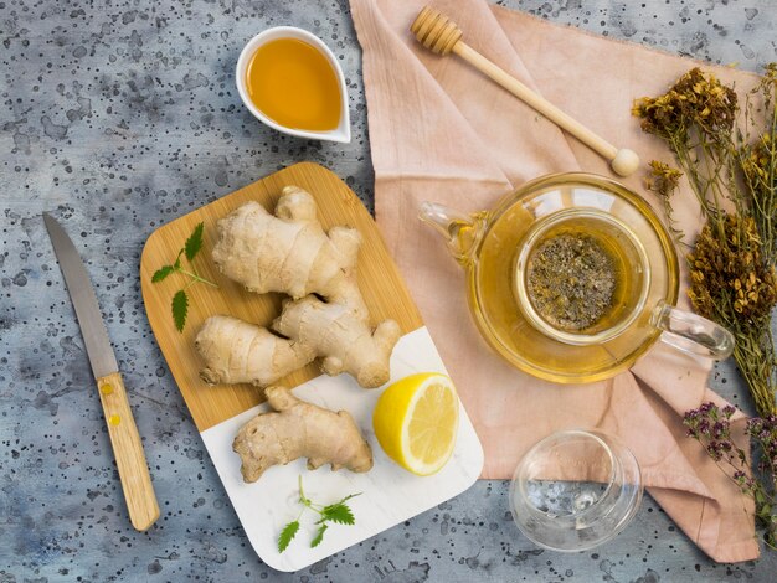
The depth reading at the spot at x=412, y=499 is 69.4 centimeters.
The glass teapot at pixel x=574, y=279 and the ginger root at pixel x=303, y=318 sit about 16.3 centimeters from each other.
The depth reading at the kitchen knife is 69.2 centimeters.
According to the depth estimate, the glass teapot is 65.3 centimeters from the camera.
